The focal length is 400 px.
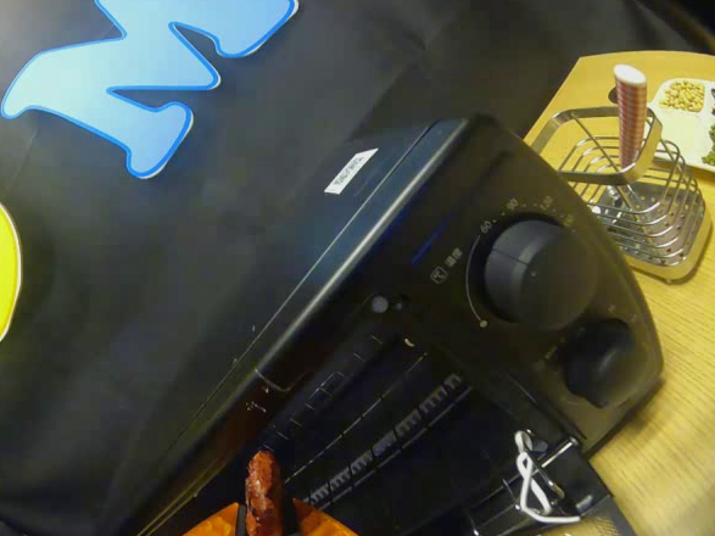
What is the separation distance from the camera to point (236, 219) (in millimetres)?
416

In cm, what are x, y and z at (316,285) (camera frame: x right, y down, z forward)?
(-1.2, 0.6, 11.7)

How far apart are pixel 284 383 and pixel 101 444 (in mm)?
598

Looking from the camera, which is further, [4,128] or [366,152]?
[4,128]

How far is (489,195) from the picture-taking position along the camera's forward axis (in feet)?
0.373

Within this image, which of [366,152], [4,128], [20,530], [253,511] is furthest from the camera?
[20,530]

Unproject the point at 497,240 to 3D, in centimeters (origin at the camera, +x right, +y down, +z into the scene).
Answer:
(4.4, -1.1, 11.7)

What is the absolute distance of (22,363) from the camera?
397 mm

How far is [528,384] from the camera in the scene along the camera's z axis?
0.435 ft

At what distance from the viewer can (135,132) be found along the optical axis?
1.199 ft

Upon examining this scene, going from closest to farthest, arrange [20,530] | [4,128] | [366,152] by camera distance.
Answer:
[366,152]
[4,128]
[20,530]

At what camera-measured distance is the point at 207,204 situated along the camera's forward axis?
0.404 metres

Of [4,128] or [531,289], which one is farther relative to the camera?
[4,128]

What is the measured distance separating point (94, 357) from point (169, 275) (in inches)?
7.28

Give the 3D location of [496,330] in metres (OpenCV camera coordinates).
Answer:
(0.047, 0.021, 0.124)

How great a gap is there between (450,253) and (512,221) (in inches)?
0.99

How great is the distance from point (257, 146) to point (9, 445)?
714 millimetres

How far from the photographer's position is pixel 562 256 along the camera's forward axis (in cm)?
11.1

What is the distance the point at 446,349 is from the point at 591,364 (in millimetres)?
62

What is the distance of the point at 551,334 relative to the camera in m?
0.130

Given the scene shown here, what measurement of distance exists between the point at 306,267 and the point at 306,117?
31.7 cm

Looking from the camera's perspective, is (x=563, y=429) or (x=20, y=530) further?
(x=20, y=530)

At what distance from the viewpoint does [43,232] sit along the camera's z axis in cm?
36.7
